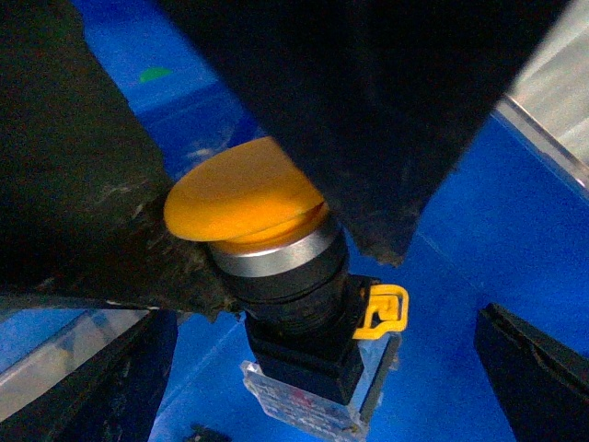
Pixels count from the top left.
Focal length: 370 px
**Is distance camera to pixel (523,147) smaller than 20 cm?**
no

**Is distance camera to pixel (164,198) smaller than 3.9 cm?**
no

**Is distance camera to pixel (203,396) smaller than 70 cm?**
yes

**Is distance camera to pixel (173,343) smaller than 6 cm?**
no

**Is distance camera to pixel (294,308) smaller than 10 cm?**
yes

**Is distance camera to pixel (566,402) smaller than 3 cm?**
no

